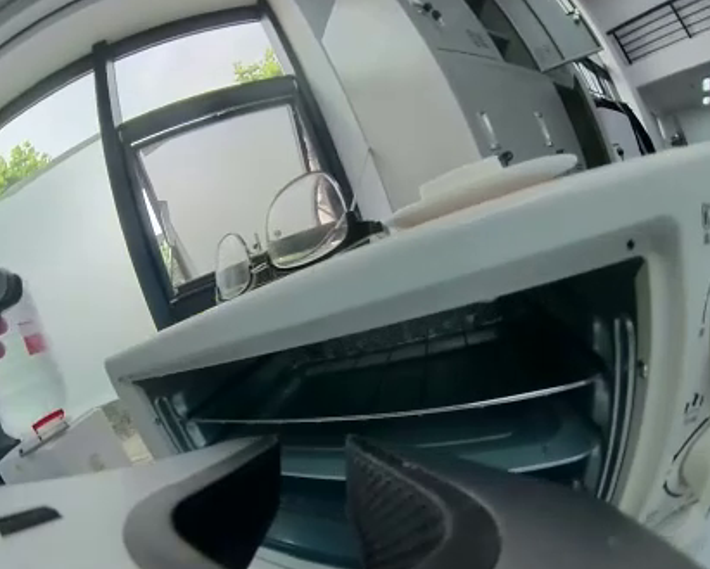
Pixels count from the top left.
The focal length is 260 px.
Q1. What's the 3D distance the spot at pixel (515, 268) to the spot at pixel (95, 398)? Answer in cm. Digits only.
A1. 154.0

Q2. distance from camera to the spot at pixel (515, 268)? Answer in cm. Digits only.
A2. 6.9

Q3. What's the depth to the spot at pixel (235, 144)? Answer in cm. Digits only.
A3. 111.1

